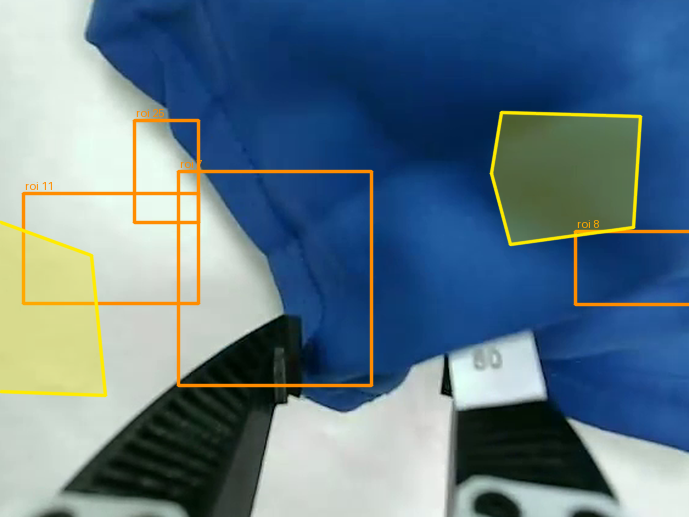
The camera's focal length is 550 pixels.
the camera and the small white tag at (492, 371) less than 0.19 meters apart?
yep
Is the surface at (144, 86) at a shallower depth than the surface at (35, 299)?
yep
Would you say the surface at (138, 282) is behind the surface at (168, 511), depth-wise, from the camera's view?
yep
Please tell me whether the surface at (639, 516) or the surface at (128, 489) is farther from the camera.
surface at (639, 516)
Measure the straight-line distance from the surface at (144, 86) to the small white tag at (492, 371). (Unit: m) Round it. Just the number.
0.11
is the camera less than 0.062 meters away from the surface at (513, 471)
nope
